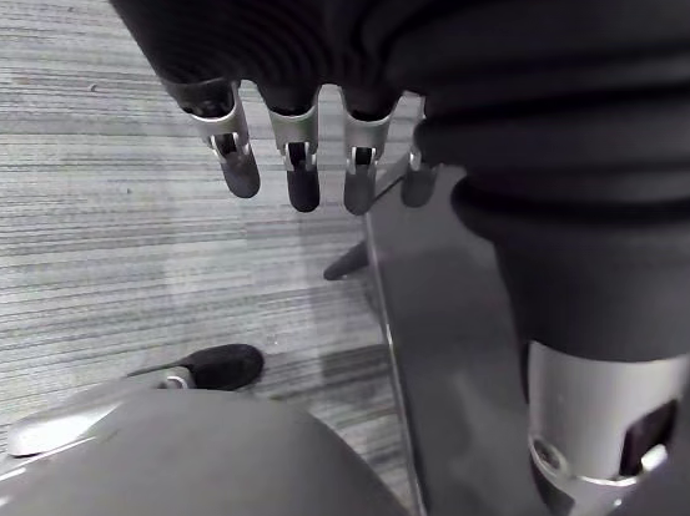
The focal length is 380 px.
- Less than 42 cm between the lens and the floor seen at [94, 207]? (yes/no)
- No
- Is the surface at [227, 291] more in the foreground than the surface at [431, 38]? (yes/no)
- No
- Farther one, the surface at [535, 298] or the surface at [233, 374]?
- The surface at [233, 374]
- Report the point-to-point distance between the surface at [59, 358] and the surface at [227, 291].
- 21.7 cm
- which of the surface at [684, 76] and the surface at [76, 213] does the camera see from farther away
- The surface at [76, 213]
